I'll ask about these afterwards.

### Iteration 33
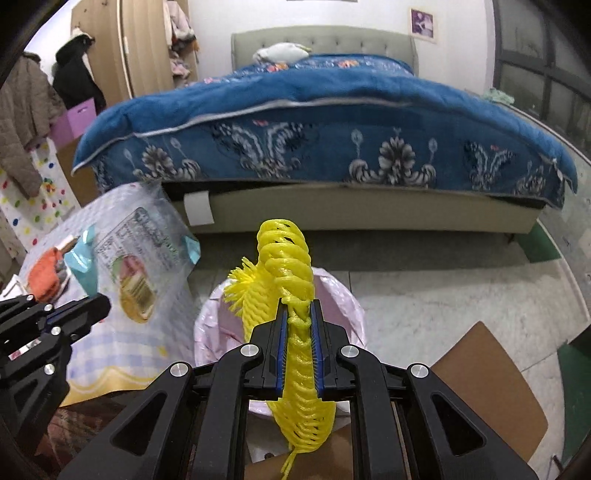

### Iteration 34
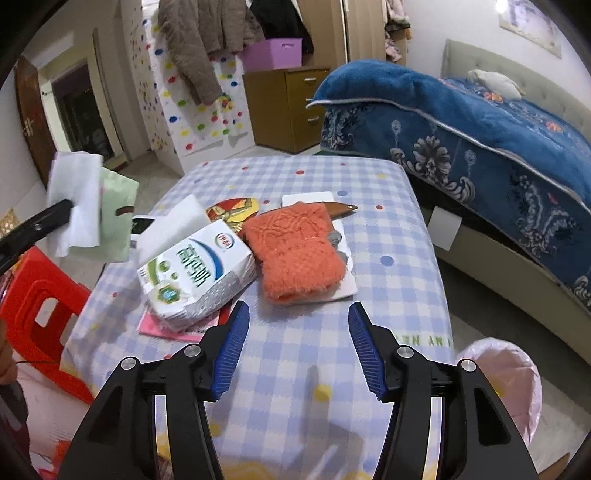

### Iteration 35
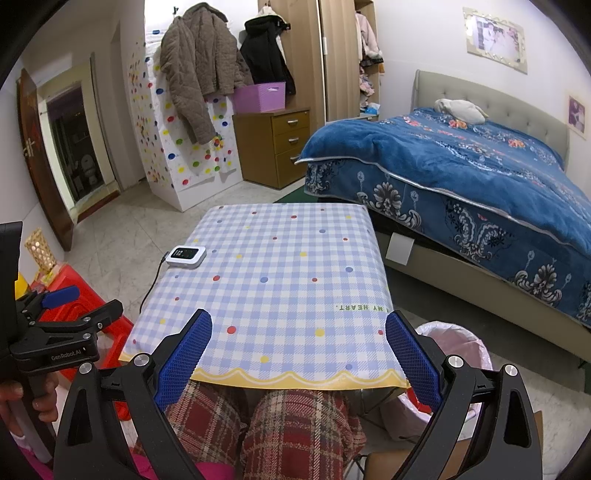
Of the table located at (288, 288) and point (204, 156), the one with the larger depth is point (204, 156).
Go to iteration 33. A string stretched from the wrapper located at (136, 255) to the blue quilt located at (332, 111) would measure 44.4 cm.
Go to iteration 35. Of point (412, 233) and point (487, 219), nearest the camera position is point (487, 219).
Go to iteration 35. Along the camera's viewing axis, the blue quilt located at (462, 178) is 47.1 cm out.
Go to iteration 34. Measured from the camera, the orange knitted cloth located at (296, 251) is 19.8 cm away.
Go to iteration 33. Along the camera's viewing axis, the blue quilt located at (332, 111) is 39.1 cm out.
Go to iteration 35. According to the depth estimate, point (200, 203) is 163.7 cm from the camera.
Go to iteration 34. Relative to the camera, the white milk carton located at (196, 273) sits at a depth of 19.1 cm.
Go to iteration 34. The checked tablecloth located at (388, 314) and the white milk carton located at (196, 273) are 17.6 cm apart.
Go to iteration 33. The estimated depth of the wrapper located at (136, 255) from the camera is 29.9 cm.
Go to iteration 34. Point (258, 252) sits 20.4 cm from the camera.
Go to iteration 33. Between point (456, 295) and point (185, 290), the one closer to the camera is point (185, 290).
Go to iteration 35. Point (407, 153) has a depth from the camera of 54.1 cm.
